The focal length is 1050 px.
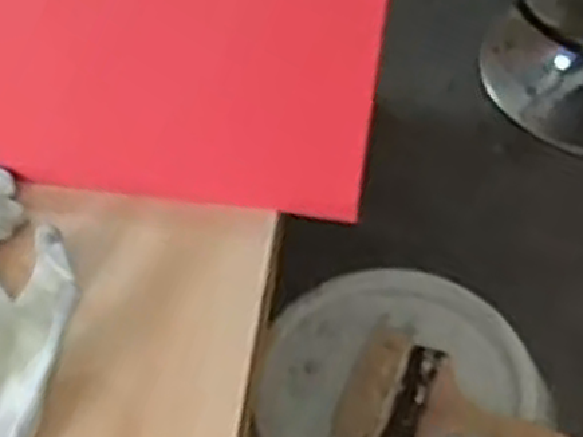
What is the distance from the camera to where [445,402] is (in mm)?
901

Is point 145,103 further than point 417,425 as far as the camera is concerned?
No

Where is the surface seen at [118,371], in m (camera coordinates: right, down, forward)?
(-0.097, 0.086, 0.586)

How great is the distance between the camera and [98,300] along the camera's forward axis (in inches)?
23.97

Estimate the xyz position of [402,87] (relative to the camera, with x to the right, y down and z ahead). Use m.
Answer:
(0.174, -0.206, 1.671)

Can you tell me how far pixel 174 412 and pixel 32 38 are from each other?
0.26 meters

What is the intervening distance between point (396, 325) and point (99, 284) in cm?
41.0

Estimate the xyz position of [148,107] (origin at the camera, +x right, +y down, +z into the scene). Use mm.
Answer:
(-91, -70, 663)

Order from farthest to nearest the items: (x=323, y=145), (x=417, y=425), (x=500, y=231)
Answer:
(x=500, y=231)
(x=417, y=425)
(x=323, y=145)

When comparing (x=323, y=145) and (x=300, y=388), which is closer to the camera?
(x=323, y=145)

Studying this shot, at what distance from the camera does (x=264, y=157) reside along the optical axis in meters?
0.66

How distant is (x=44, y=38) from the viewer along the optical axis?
0.66 m

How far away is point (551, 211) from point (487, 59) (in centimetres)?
29.2

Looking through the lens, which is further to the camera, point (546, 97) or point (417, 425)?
point (546, 97)

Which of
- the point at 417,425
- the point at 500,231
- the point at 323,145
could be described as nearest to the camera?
the point at 323,145

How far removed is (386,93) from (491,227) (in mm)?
272

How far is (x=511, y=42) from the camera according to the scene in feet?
5.63

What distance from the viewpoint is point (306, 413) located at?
0.92 m

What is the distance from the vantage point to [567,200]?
5.176ft

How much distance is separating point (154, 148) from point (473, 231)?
951 mm

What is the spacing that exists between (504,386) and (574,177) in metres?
0.75

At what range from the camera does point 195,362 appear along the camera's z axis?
1.947 ft

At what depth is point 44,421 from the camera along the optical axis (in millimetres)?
558
